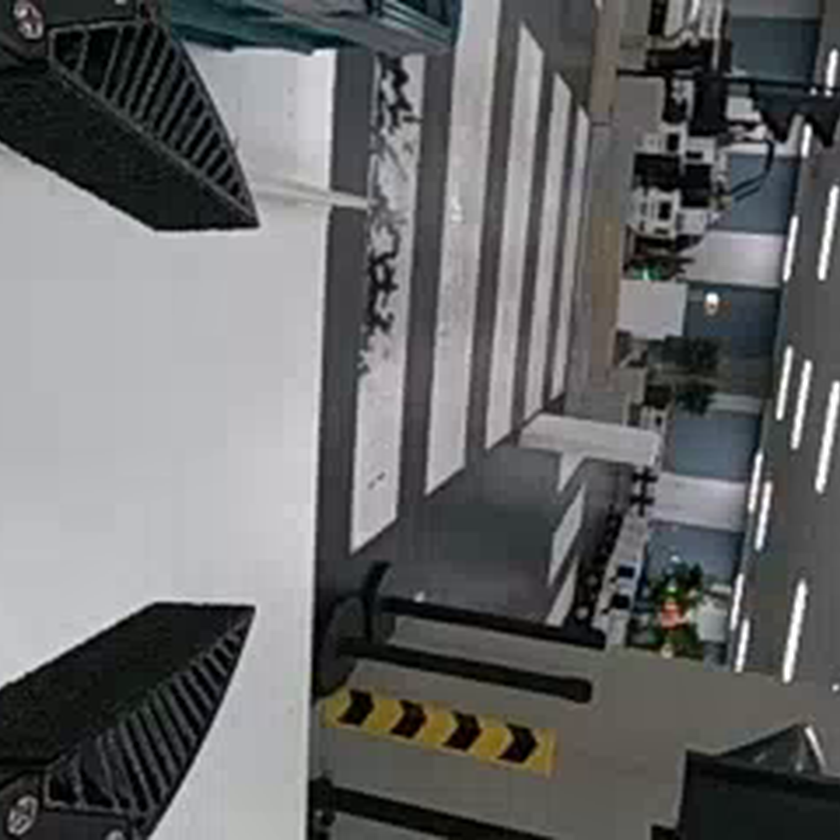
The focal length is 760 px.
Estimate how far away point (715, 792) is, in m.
1.629
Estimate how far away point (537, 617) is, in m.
6.814
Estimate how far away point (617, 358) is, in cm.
947.7
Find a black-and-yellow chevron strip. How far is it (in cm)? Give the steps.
Pixel: (421, 726)
Edge pixels: (327, 703), (556, 755)
Size in the image = sqrt((556 - 327)^2 + (755 - 703)^2) = 235 px
Real size ≈ 78.2 cm
Distance = focal length * real size / size in the image = 760 * 78.2 / 235 = 252.9 cm
